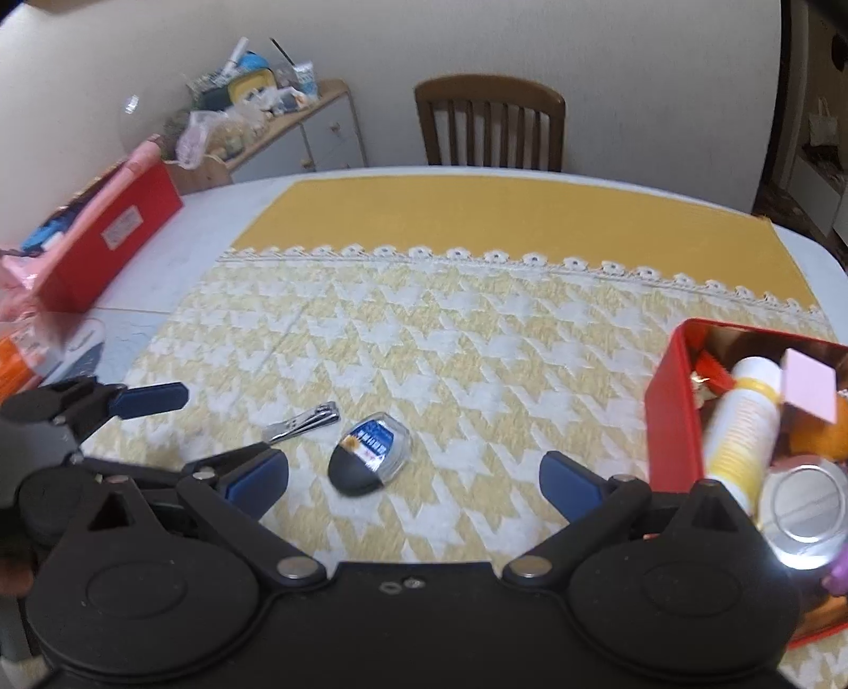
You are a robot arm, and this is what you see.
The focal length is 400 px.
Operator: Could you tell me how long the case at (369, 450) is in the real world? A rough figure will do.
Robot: ~6cm
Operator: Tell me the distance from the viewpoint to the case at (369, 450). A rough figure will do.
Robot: ~22cm
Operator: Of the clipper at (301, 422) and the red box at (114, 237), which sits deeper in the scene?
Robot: the red box
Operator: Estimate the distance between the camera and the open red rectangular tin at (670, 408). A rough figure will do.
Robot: ~18cm
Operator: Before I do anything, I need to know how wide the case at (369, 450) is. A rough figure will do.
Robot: ~4cm
